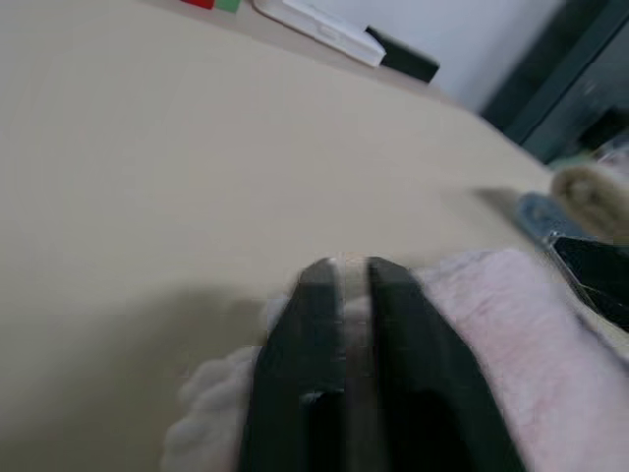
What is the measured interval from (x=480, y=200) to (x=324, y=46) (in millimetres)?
335

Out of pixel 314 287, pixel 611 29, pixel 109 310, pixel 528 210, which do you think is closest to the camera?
pixel 314 287

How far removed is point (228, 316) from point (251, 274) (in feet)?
0.070

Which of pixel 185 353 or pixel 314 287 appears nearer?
pixel 314 287

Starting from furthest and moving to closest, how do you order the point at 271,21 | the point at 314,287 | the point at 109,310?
the point at 271,21
the point at 109,310
the point at 314,287

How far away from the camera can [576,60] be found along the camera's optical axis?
101.6 cm

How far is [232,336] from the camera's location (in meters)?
0.114

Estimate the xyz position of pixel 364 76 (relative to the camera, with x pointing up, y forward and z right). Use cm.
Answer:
(21.6, 51.6, 6.8)

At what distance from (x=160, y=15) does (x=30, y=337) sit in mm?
310

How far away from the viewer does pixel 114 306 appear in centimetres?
10.4

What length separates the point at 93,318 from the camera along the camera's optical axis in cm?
9.9

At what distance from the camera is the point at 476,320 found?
0.347ft

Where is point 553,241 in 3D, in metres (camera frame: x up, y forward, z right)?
(-0.002, 0.174, 0.109)

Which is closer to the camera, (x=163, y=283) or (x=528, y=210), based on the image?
(x=163, y=283)

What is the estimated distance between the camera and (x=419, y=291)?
79 millimetres

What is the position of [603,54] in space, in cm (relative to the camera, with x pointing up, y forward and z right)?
(48.3, 100.7, 76.7)

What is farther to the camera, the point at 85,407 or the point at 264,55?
the point at 264,55

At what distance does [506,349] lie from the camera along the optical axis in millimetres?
105

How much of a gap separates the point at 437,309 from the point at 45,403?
0.084 meters

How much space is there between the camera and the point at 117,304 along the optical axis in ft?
0.345

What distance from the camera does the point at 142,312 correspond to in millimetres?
107
